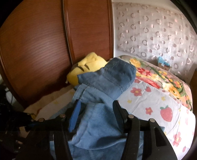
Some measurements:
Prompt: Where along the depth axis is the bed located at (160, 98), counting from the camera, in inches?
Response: ~9.6 in

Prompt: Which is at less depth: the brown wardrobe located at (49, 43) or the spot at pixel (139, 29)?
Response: the brown wardrobe located at (49, 43)

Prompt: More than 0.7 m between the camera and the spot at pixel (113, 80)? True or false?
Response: false

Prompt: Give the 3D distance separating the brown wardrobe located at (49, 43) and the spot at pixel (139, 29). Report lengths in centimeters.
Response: ~184.0 cm

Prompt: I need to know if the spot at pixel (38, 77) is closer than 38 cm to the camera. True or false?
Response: false

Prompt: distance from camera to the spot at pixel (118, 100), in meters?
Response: ~0.267 m

